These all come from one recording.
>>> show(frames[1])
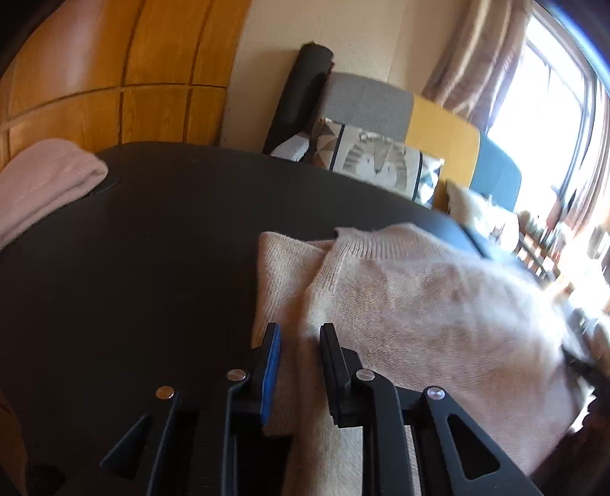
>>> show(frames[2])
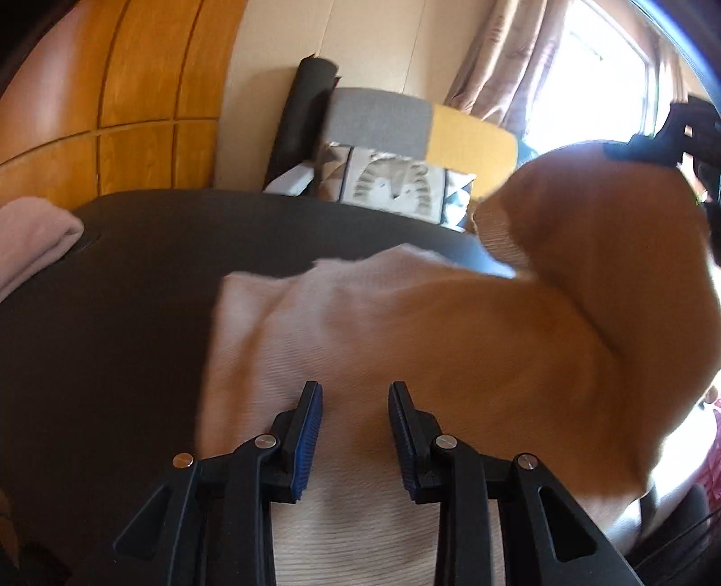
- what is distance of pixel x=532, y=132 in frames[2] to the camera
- 0.862 meters
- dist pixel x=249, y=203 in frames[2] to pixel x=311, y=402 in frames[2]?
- 0.383 meters
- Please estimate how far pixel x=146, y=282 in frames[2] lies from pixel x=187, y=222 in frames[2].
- 0.149 meters
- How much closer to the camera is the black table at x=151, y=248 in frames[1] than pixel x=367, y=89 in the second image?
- 0.613 meters
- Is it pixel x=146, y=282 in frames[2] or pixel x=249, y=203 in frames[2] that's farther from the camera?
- pixel x=249, y=203 in frames[2]
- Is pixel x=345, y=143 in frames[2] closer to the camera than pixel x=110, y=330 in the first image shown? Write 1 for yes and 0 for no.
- 0
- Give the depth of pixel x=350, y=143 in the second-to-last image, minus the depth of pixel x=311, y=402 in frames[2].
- 0.698 meters
